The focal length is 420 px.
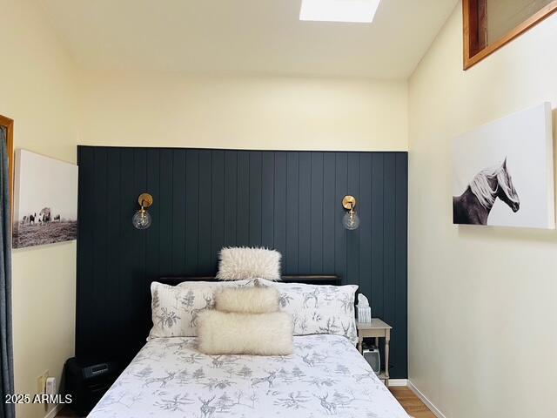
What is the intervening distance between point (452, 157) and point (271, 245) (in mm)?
1545

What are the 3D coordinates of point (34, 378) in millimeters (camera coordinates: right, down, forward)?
(-1561, 1083, 2666)

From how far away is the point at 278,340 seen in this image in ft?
8.30

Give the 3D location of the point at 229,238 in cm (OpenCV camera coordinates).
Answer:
(-40, 24, 343)

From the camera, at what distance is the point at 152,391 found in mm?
2041

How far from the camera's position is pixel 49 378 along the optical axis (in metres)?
2.84

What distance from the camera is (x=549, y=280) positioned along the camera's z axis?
1891 millimetres

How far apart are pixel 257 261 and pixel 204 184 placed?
78 centimetres

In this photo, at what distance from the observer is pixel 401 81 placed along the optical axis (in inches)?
140

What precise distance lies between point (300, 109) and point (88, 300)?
91.4 inches

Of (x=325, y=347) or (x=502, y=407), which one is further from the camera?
(x=325, y=347)

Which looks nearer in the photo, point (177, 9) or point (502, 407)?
point (502, 407)

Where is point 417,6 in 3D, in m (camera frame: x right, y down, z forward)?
(0.91, -1.32, 2.72)

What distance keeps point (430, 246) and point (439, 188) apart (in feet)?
1.45

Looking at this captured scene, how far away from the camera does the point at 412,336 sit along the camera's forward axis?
3.43 meters

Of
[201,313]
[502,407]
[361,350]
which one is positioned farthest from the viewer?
[361,350]

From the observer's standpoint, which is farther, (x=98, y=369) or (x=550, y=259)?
(x=98, y=369)

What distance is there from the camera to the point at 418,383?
3316 millimetres

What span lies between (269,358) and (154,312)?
3.03ft

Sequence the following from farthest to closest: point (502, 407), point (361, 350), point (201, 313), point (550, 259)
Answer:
point (361, 350) > point (201, 313) > point (502, 407) > point (550, 259)

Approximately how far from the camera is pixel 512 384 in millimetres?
2150

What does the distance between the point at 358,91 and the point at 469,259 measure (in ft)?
5.56

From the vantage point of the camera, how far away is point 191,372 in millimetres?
2273
